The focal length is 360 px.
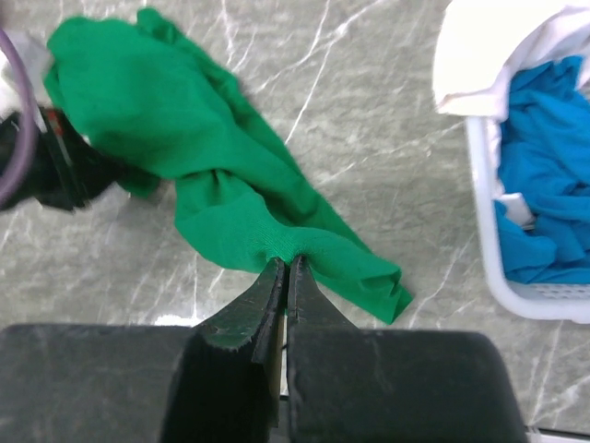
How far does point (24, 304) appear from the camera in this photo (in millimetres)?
449

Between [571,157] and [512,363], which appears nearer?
[571,157]

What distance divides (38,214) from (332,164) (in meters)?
0.381

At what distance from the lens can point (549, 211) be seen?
30.0 cm

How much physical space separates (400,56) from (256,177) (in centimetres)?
22.6

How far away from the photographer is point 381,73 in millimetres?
426

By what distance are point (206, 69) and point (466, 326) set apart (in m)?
0.417

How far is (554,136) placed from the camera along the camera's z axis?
0.313m

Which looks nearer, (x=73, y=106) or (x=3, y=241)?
(x=73, y=106)

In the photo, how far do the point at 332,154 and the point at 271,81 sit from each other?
0.392 feet

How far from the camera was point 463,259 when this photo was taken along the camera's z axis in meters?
0.391

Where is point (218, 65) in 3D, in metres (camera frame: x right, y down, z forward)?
(-0.105, -0.192, 0.448)

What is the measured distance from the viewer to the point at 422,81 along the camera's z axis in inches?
16.50

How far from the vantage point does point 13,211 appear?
466 millimetres

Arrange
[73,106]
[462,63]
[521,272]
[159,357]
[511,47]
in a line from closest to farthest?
[159,357], [511,47], [462,63], [521,272], [73,106]

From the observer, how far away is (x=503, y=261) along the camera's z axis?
30.4cm

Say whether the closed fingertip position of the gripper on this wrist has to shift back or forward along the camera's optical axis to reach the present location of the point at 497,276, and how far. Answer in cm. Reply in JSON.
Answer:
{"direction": "forward", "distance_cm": 13.8}

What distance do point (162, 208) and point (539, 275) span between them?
15.86 inches

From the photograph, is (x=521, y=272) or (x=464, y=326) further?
(x=464, y=326)

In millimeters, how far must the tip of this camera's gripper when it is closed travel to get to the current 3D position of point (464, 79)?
229

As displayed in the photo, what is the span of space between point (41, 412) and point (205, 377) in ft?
0.050

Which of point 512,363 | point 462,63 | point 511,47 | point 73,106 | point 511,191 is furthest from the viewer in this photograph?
point 73,106

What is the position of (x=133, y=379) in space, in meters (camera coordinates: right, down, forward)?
(-0.015, 0.014, 0.031)

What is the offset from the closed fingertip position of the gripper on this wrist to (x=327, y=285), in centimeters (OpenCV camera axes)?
(3.3, 5.2, 24.2)

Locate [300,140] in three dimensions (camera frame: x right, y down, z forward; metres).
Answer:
(-0.003, -0.094, 0.429)

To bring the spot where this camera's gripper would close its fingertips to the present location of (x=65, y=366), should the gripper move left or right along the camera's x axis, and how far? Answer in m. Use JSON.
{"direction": "left", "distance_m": 0.016}

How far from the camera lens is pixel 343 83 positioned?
1.413 feet
